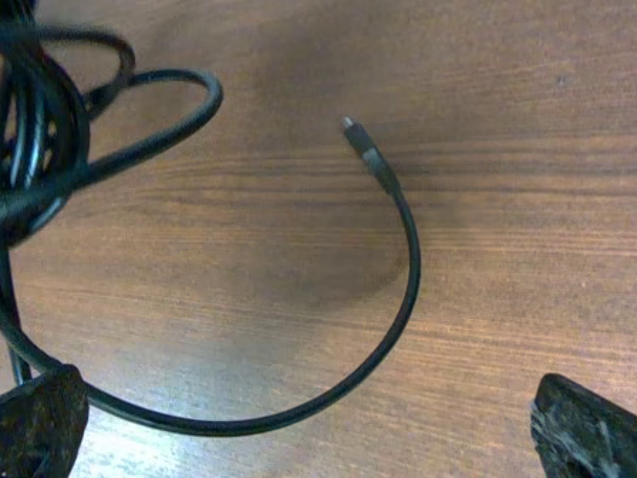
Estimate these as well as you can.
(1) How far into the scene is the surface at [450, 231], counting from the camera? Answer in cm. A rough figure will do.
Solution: 24 cm
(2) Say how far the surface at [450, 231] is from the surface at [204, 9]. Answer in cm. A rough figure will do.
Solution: 28 cm
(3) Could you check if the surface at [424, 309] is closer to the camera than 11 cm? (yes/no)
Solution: No
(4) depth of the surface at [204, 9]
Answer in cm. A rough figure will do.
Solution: 37 cm
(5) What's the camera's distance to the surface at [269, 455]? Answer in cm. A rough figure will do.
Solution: 27 cm
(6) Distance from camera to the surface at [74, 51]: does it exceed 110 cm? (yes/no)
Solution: No
